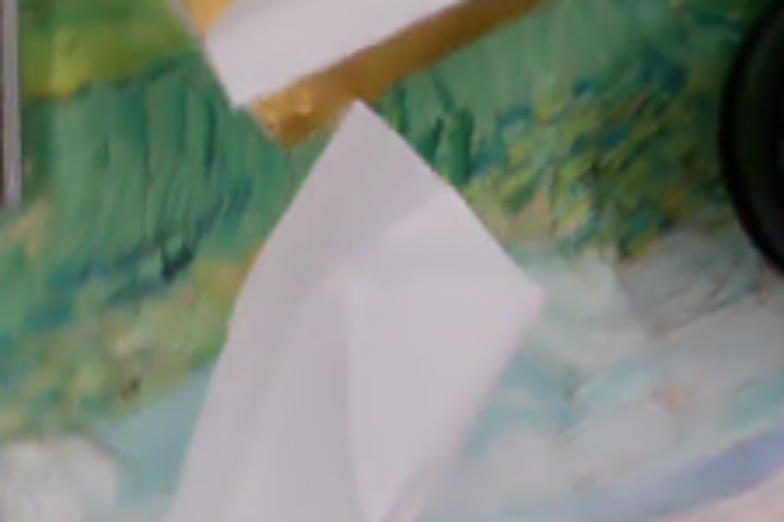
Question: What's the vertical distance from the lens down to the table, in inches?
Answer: 21.0 in.

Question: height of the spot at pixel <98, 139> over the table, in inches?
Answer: 0.0 in.

